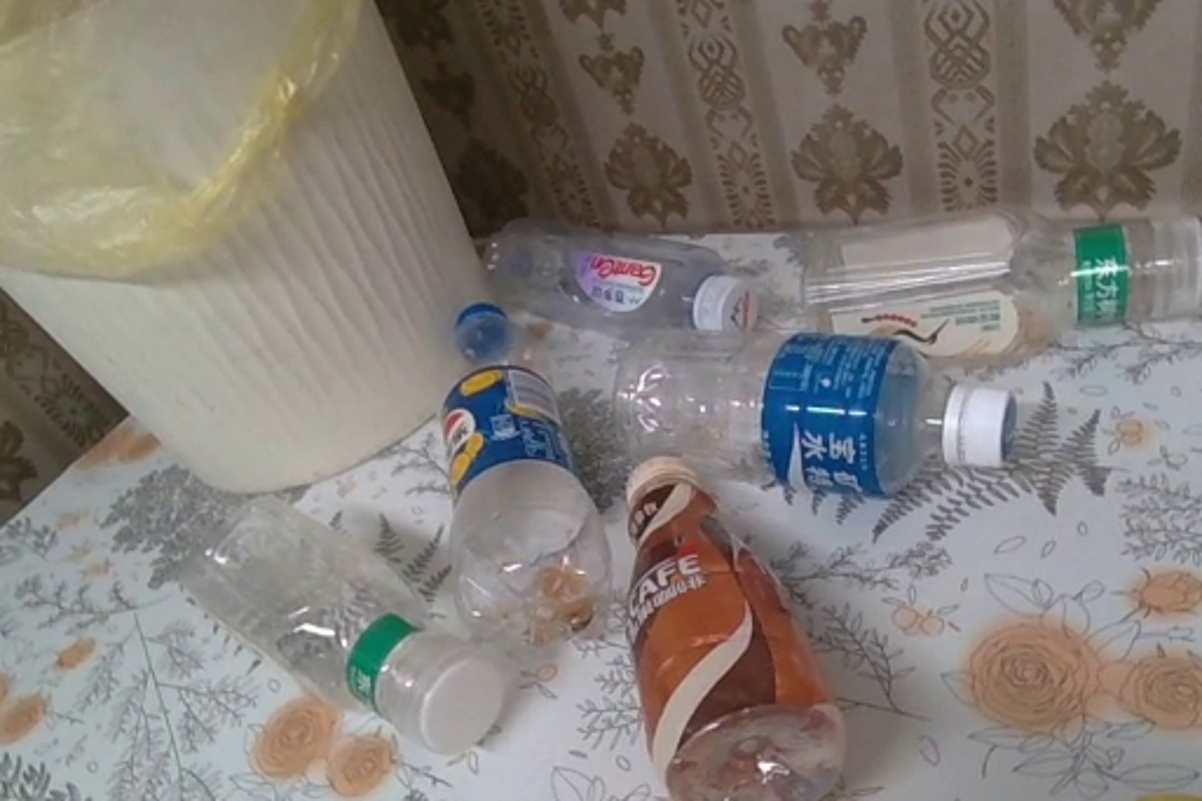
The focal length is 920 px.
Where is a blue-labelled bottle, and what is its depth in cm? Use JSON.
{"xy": [818, 411], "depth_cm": 34.5}
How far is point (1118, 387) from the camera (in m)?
0.382
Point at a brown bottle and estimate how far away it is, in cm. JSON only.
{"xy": [746, 734], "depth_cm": 25.8}
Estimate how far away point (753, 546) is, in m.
0.382
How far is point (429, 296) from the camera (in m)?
0.497
